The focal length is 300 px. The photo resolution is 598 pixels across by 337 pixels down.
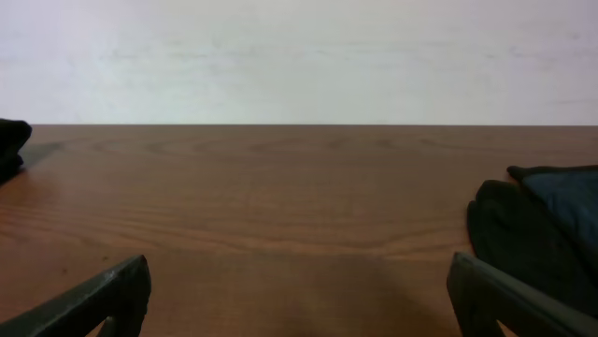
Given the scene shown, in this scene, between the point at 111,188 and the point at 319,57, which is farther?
the point at 319,57

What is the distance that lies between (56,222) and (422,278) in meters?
0.437

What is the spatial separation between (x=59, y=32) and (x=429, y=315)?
2.431ft

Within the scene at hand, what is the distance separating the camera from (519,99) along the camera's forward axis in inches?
21.23

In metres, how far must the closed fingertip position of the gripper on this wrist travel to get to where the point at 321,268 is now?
0.224

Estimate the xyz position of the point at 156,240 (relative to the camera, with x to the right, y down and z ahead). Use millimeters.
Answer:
(-161, 84, 348)

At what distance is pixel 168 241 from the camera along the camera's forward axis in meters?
0.346

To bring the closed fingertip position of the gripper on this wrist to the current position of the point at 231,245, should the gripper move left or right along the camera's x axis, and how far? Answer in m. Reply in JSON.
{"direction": "left", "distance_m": 0.072}

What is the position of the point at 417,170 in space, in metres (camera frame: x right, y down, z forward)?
(0.180, 0.005, 0.452)

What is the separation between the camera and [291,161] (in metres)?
0.491

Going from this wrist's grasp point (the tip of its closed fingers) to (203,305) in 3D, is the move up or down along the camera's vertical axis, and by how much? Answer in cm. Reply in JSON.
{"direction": "down", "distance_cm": 9.1}

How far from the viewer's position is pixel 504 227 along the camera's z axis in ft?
1.035

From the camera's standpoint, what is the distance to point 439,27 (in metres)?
0.492

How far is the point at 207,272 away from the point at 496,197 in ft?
1.102

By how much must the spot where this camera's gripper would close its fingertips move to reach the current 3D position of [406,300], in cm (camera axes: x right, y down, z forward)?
(10.0, 8.5, 17.7)

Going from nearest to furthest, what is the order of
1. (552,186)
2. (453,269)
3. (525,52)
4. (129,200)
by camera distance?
1. (453,269)
2. (552,186)
3. (129,200)
4. (525,52)

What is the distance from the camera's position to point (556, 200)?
0.338m

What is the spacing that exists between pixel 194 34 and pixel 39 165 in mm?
348

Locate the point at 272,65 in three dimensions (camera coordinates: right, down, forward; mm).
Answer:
(-44, -186, 553)

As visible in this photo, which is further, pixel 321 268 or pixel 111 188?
pixel 111 188

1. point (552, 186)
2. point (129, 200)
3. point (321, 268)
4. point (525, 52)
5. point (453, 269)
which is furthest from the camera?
point (525, 52)

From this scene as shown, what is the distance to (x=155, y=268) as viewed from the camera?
31.3 cm

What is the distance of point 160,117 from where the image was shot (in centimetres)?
63.5

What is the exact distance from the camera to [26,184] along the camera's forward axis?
1.510 feet

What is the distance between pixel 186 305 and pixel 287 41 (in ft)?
1.436

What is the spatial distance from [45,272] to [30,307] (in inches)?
1.66

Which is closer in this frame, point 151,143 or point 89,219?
point 89,219
